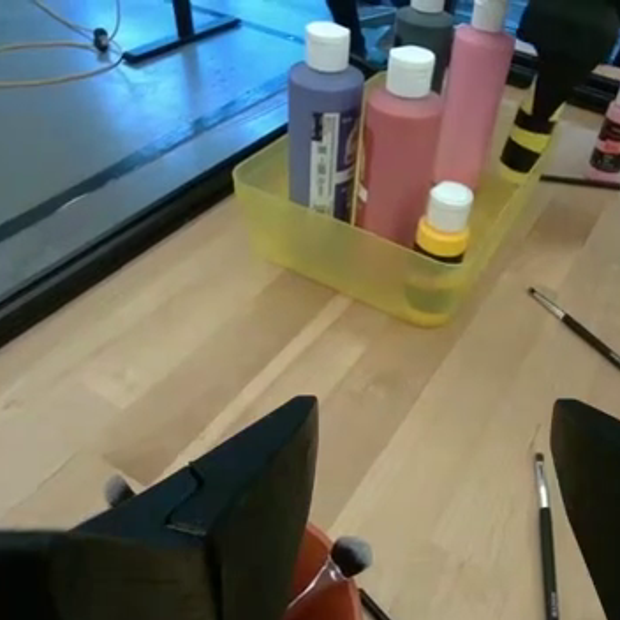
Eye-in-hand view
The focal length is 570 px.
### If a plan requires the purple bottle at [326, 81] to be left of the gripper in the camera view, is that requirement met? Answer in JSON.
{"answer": "yes"}

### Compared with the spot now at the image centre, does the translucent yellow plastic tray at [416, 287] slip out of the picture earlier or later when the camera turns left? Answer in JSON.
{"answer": "earlier"}

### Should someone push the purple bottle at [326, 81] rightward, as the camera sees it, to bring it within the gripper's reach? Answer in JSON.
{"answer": "yes"}

